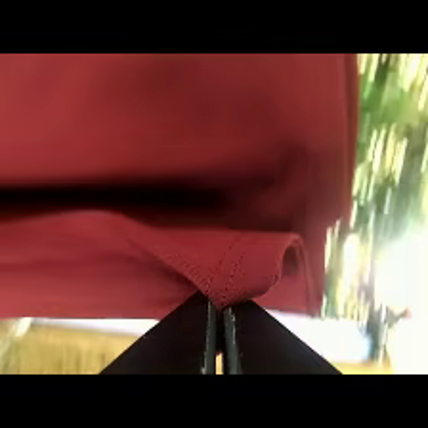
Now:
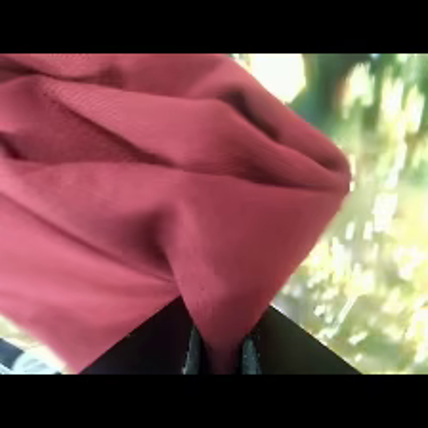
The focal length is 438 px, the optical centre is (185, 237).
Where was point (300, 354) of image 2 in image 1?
on the gripper
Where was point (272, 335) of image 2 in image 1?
on the gripper
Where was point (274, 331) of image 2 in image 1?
on the gripper
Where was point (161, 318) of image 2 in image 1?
on the gripper
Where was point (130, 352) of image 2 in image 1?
on the gripper
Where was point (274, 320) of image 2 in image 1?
on the gripper
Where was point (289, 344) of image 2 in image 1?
on the gripper
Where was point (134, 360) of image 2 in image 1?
on the gripper
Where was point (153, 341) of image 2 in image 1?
on the gripper
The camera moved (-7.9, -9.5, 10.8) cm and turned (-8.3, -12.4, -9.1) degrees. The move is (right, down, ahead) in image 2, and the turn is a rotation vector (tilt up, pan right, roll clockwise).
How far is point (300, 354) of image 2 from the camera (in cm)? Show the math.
In image 1: it moves with the camera, so can't triangulate
Depth ≈ 11.2 cm
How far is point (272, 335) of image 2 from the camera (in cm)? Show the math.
In image 1: it moves with the camera, so can't triangulate
Depth ≈ 12.4 cm
